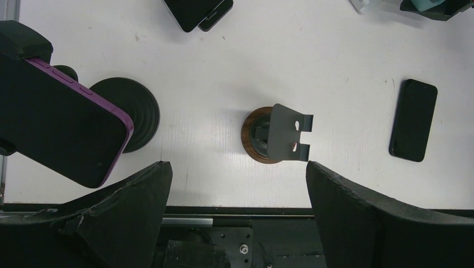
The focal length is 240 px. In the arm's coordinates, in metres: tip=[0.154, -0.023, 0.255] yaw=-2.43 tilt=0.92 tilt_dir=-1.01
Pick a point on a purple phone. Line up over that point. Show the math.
Purple phone: at (61, 128)
Spot straight below the gripper: (211, 152)
Offset right in the picture ≈ -0.108 m
Offset up in the picture ≈ 0.023 m
Picture right, in the arm's axes = (cos(yaw), sin(yaw)) = (cos(-2.43), sin(-2.43)) = (-0.757, -0.653)
Picture up, in the arm's axes = (-sin(yaw), cos(yaw)) = (0.653, -0.757)
Move = offset right × picture right + offset up × picture up = -0.108 × (-0.757, -0.653) + 0.023 × (0.653, -0.757) = (0.097, 0.053) m
Target = tip + move = (0.154, -0.023) + (0.097, 0.053) = (0.251, 0.030) m
Length of the move = √(0.097² + 0.053²) = 0.111 m
Lined up already (within 0.02 m)? 0.111 ≥ 0.02, so no
